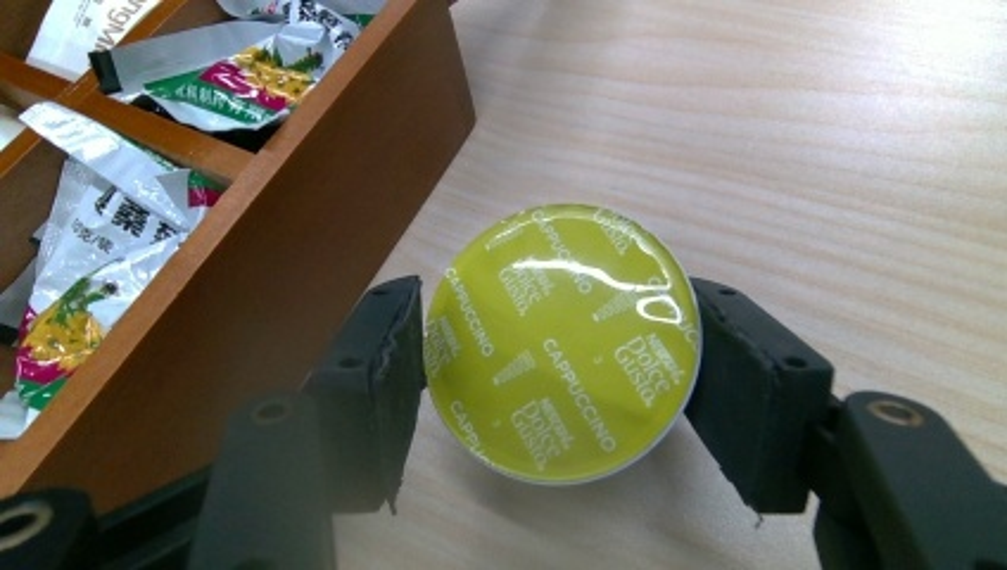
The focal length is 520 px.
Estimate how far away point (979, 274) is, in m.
0.126
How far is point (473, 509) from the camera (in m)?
0.120
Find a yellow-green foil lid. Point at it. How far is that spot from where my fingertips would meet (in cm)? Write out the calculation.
Where the fingertips would meet: at (543, 314), depth ≈ 11.2 cm
Yellow-green foil lid: at (561, 347), depth ≈ 8.5 cm
Ahead = object depth - fingertip depth = 8.5 - 11.2 = -2.7 cm
Right of the fingertips ≈ 0.1 cm
Down from the fingertips ≈ 0.4 cm
Total distance = √(ahead² + right² + down²) = √((-2.7)² + 0.1² + 0.4²) = 2.7 cm
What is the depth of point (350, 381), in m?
0.067
